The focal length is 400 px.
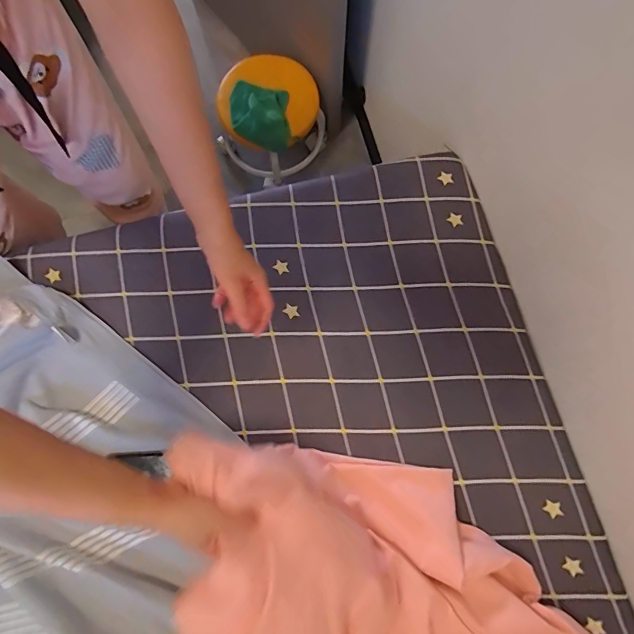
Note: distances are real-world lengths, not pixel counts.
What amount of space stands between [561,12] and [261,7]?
919 mm

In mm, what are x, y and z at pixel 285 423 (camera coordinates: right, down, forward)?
(-47, 161, 605)

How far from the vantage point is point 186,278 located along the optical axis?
0.653m

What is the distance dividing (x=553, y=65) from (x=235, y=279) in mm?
379

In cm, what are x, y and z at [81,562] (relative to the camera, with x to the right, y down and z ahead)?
(-30.9, 32.3, 52.7)

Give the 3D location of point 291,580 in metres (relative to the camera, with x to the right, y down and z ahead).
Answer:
(-0.026, 0.264, 0.403)

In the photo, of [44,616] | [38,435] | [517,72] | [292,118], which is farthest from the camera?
[292,118]

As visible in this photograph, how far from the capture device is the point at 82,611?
0.529m

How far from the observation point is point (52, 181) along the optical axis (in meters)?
1.235

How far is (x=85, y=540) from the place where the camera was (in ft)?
1.812

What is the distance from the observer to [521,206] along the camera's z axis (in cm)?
55.3

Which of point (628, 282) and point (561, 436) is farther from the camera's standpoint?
point (561, 436)

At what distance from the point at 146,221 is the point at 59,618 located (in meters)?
0.572

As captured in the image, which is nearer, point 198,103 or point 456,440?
point 198,103

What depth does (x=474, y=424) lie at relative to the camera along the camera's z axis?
594mm

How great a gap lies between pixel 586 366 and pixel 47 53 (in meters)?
0.801

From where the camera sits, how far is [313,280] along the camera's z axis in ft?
2.135

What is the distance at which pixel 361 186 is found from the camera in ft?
2.237

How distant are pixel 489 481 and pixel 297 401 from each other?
0.984 ft

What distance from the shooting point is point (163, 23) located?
1.125 ft

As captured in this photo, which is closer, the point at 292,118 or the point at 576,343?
the point at 576,343

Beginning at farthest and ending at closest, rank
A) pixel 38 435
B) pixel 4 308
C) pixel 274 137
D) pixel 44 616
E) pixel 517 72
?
1. pixel 274 137
2. pixel 4 308
3. pixel 44 616
4. pixel 517 72
5. pixel 38 435

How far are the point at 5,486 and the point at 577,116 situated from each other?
1.993 ft
